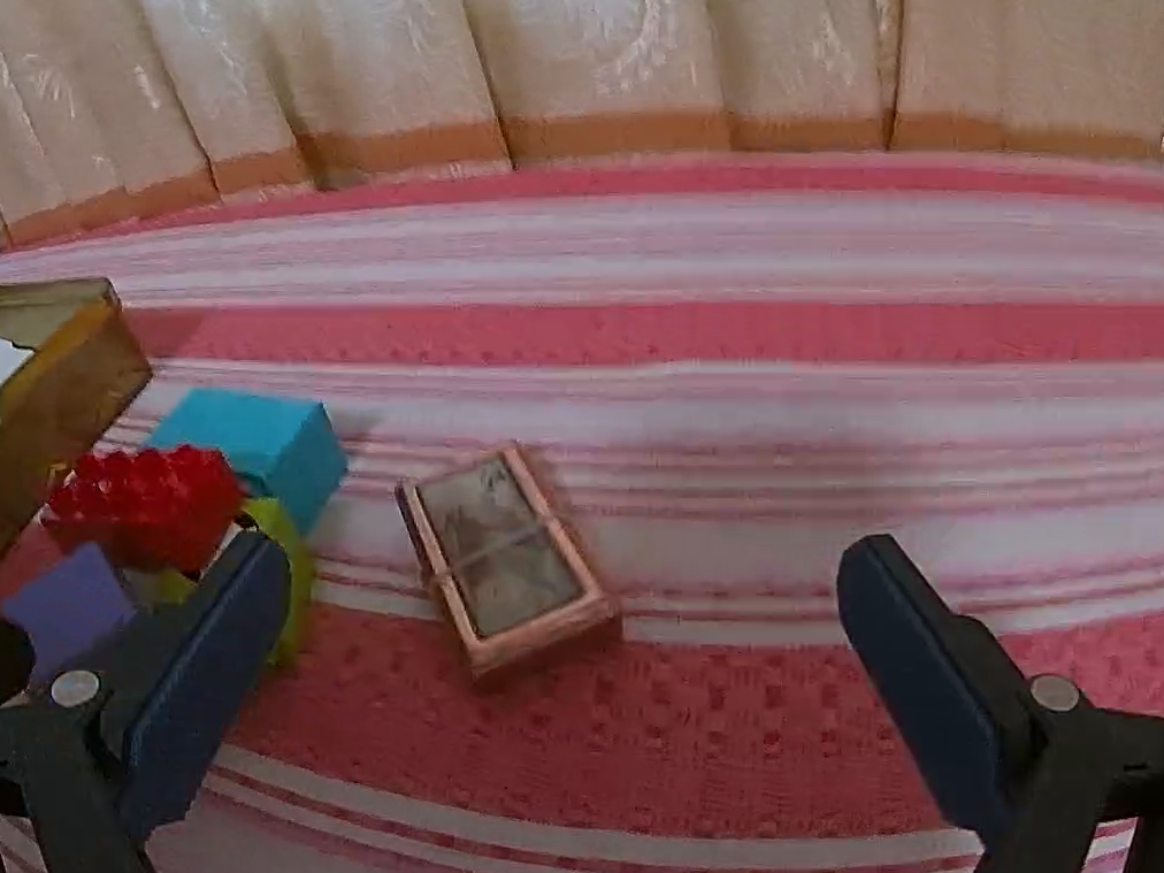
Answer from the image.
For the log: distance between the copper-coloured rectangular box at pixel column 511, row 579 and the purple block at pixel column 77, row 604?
113 mm

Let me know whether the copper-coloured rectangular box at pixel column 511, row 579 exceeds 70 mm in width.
no

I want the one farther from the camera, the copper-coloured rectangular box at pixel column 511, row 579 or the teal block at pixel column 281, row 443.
the teal block

